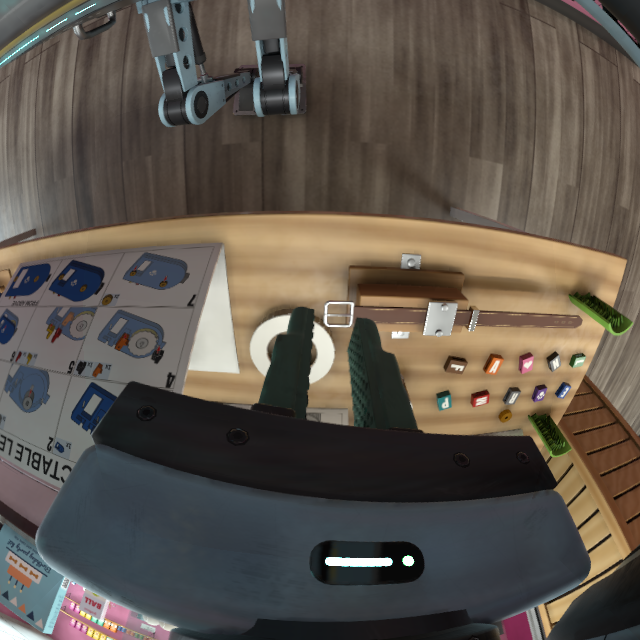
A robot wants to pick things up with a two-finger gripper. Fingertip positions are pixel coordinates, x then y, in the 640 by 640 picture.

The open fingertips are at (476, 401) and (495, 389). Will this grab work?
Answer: No

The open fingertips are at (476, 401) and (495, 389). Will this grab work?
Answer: No

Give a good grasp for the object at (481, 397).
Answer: [[463, 400], [493, 395]]

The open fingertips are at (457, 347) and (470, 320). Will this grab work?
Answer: No

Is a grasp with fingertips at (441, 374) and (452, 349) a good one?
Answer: Yes

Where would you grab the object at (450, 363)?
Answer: [[449, 375], [461, 351]]

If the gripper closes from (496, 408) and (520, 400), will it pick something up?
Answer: No

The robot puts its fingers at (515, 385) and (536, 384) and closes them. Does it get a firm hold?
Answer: No

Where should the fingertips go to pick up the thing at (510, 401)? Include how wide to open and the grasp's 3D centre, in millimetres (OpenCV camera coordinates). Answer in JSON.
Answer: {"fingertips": [[494, 398], [525, 391]], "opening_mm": 70, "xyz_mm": [333, 131, 444]}

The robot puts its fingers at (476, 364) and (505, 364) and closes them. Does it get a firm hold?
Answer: Yes

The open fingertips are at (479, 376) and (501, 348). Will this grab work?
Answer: Yes

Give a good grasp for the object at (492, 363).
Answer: [[486, 377], [498, 347]]

